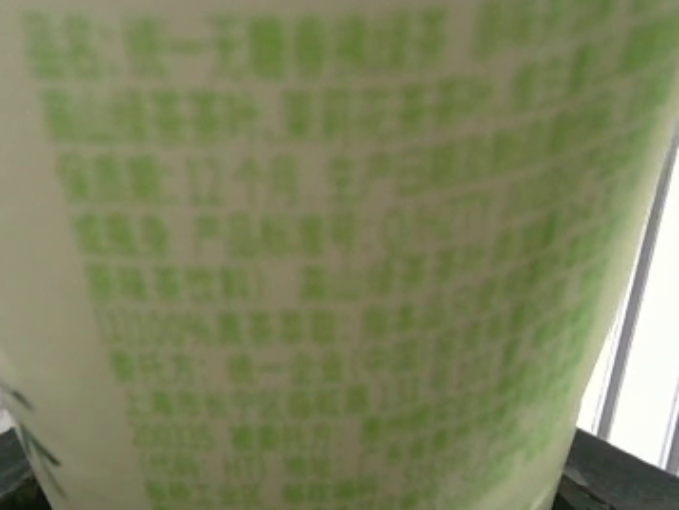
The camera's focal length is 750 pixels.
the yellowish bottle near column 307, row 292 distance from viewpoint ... 5 cm
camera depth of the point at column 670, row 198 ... 32 cm
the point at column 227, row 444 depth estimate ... 6 cm
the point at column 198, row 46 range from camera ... 4 cm
